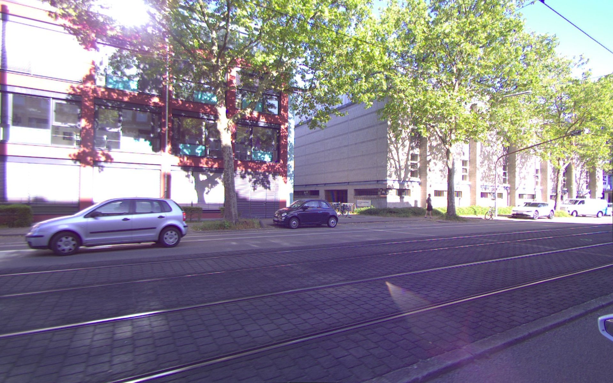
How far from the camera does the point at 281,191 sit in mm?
21891

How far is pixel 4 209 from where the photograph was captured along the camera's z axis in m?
13.5

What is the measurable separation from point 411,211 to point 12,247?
24404 millimetres

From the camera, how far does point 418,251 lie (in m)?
7.88

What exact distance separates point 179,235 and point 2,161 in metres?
12.0

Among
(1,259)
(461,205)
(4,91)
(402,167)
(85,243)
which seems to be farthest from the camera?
(461,205)

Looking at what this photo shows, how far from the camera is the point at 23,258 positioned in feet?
23.5

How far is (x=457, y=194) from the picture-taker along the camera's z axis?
32.2 m

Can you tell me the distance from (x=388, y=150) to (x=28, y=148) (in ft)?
77.4

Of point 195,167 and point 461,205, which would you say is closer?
point 195,167

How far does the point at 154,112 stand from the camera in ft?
59.2

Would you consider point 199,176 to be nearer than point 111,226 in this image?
No

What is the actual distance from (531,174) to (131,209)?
4520cm

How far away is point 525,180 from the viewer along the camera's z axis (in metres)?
38.9

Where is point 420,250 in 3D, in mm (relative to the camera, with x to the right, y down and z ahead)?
(2881, 1401, 8129)

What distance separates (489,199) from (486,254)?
103 ft

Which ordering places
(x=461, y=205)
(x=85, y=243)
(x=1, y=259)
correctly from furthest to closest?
1. (x=461, y=205)
2. (x=85, y=243)
3. (x=1, y=259)

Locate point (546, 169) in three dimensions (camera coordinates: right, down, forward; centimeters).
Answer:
(3038, -299, 4017)

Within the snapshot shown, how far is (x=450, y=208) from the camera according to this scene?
23688 mm

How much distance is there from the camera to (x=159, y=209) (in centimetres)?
932

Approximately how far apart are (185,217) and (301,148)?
3087 cm

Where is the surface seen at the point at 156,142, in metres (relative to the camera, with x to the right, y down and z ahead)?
(-10.51, -3.41, 21.75)

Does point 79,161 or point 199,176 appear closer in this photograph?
point 79,161
